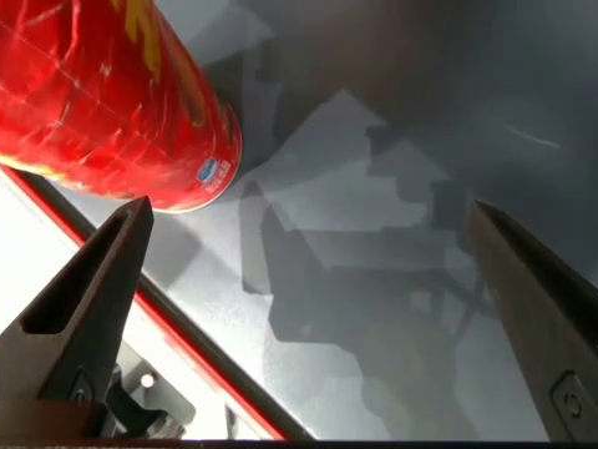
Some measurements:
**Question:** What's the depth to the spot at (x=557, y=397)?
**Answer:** Maybe 8.4 cm.

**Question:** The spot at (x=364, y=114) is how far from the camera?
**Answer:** Estimated at 22.4 cm.

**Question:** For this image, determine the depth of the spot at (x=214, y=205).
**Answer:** Somewhere near 22.0 cm.

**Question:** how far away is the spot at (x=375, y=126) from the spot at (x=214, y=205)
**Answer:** Close to 9.7 cm.

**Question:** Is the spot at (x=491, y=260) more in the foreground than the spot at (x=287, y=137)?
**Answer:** Yep.

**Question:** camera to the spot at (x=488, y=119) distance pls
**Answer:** Maybe 22.2 cm.

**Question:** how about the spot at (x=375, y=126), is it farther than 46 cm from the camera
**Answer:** Nope.

